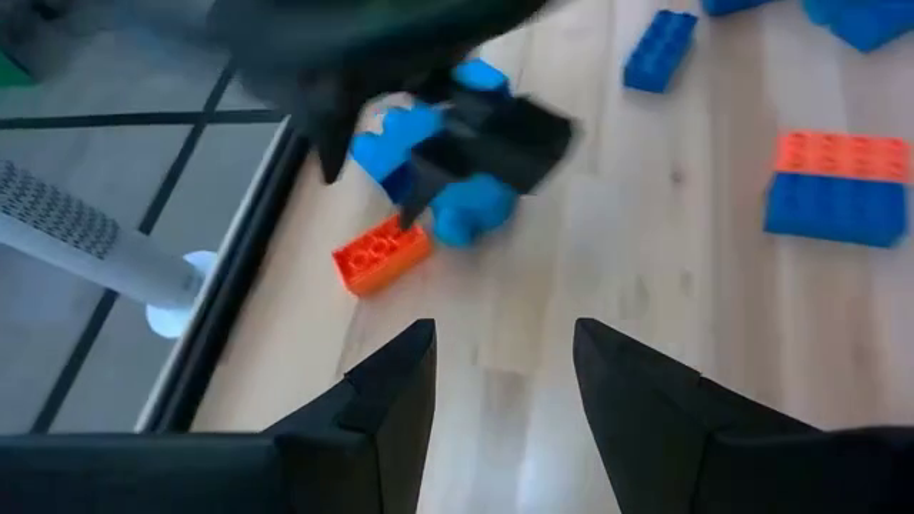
In a horizontally flipped copy of this photo, which side of the orange block at (389,250) would the blue block at (823,207) be on: right or left?
Answer:
left
If a robot told to pick up whichever of the blue block at (823,207) or the orange block at (389,250) is on the left grabbed the wrong one, which did it grab?
Answer:
the blue block
